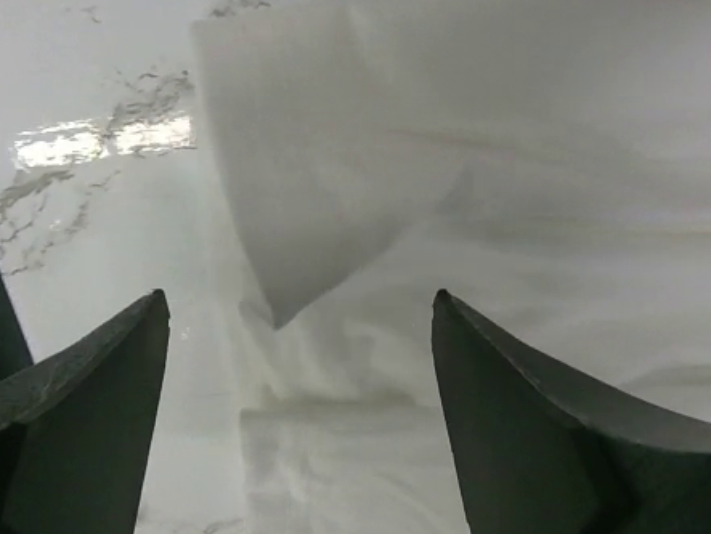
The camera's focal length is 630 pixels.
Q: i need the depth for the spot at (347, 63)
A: About 15.1cm.
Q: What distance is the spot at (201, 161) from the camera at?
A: About 16.2cm.
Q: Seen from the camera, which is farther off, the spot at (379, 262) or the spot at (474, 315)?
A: The spot at (379, 262).
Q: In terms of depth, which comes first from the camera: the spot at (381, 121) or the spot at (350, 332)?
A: The spot at (381, 121).
